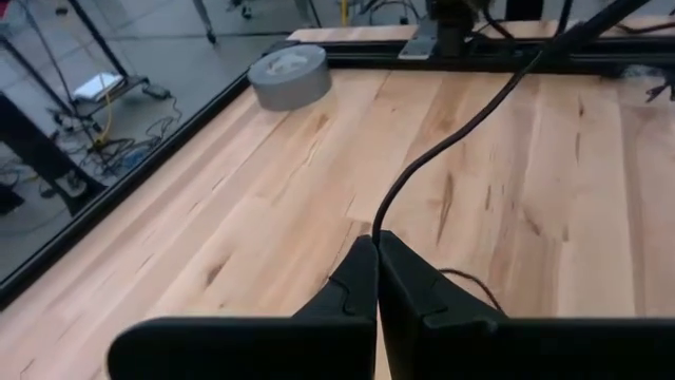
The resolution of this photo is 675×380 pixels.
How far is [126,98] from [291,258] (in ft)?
9.347

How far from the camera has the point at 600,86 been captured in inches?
17.30

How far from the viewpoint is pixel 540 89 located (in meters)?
0.461

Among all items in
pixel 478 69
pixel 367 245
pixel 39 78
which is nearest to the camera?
pixel 367 245

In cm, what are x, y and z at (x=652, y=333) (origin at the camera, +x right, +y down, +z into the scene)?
(3.2, 1.4, 3.4)

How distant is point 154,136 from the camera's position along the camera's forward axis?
82.60 inches

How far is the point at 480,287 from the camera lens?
0.947 feet

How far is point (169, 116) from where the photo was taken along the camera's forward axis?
7.342 feet

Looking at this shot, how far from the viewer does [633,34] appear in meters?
0.483

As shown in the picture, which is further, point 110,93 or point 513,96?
point 110,93

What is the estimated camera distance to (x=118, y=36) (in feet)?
12.201

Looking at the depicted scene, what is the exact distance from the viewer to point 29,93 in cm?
280.6

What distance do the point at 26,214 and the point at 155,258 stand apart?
2.128 metres

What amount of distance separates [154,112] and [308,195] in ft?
7.722

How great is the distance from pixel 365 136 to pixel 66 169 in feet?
5.711

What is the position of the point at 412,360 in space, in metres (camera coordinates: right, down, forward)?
(0.014, 0.032, 0.066)

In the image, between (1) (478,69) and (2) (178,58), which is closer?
(1) (478,69)
